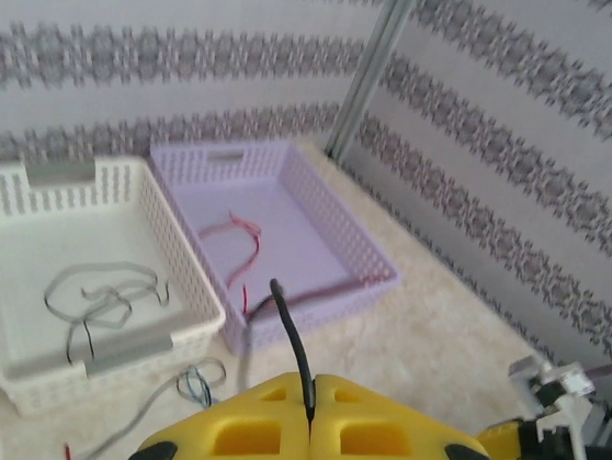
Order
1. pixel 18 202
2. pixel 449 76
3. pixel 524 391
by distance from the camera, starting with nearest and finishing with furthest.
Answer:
1. pixel 524 391
2. pixel 18 202
3. pixel 449 76

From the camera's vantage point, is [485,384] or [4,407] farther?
[485,384]

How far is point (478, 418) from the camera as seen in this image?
57.3cm

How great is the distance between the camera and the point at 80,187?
580mm

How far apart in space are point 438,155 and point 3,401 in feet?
2.477

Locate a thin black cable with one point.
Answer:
[294, 339]

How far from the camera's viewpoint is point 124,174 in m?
0.603

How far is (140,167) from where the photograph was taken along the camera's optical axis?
1.979 ft

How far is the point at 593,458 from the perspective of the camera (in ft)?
1.072

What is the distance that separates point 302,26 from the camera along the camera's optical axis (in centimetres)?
71.3

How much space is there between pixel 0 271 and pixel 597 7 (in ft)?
2.780

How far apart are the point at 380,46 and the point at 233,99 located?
322 mm

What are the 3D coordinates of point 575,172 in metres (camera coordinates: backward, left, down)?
(-0.666, -0.419, -0.089)

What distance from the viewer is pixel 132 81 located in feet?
1.930

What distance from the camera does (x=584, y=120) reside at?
641 millimetres

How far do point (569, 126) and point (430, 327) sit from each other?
37.4 cm

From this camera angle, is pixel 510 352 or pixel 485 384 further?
pixel 510 352

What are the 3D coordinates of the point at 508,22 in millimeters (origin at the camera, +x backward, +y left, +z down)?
(-681, -320, -328)
